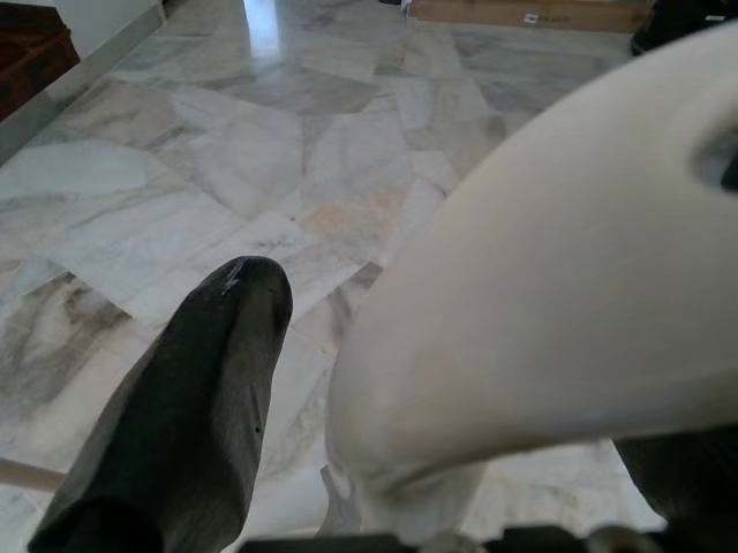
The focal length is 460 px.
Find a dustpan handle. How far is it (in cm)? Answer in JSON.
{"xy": [554, 300], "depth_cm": 5.1}
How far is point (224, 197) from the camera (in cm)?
117.0
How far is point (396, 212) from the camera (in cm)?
113.8
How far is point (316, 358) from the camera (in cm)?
86.5
